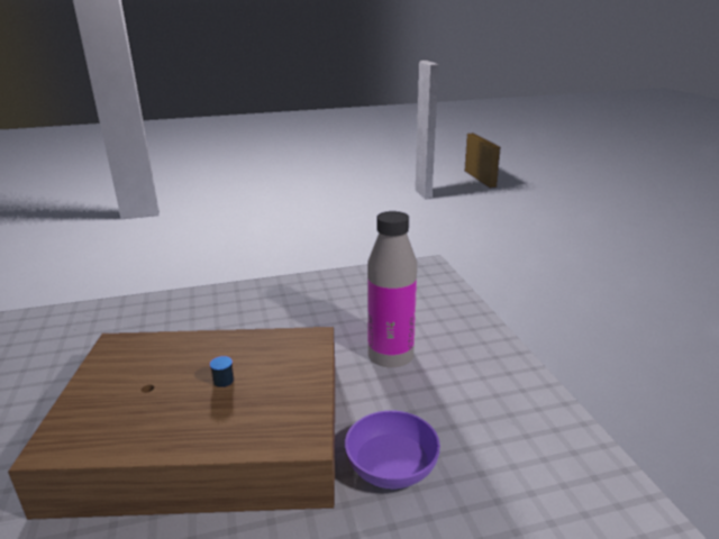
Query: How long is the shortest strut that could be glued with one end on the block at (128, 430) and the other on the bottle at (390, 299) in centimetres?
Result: 3.6 centimeters.
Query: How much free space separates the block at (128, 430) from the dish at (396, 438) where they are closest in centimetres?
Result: 0.9 centimeters.
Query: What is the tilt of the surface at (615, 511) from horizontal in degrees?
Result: 0°.
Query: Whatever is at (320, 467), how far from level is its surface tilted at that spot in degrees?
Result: 90°.
